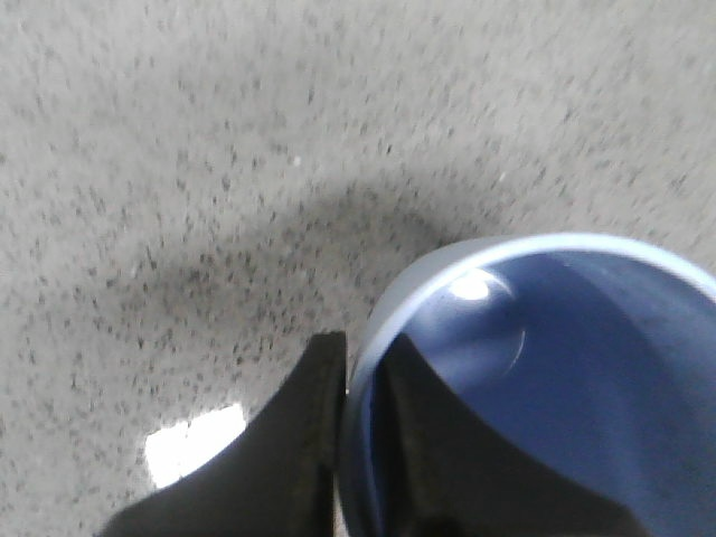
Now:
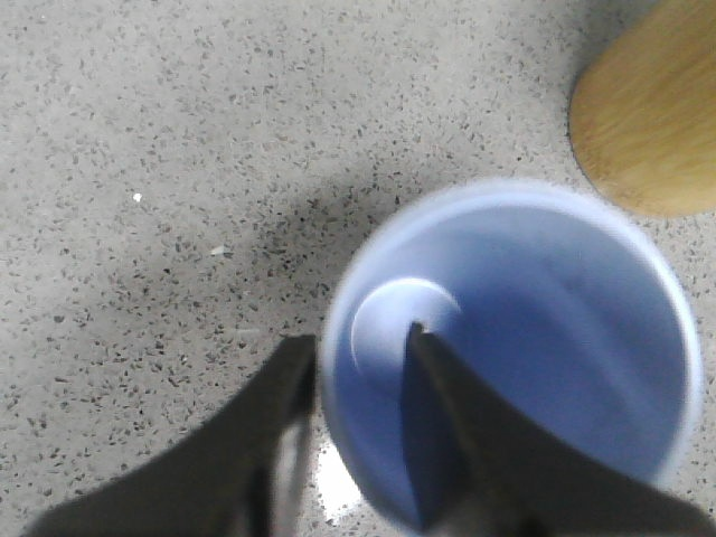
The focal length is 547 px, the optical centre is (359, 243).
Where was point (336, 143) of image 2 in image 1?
out of view
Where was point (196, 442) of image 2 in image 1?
on the gripper
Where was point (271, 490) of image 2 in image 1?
on the gripper
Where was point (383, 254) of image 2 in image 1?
moved
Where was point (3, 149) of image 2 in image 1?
out of view
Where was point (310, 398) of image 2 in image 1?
on the gripper
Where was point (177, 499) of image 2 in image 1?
on the gripper
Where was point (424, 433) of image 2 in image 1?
on the gripper
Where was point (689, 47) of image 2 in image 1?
out of view
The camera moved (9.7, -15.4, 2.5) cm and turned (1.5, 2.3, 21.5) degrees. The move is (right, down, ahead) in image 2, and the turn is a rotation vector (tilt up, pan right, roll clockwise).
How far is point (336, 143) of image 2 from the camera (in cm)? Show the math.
Same point in image 1: out of view, so can't triangulate
Depth ≈ 22.2 cm
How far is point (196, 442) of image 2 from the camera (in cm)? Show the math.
Same point in image 1: it moves with the camera, so can't triangulate
Depth ≈ 7.6 cm
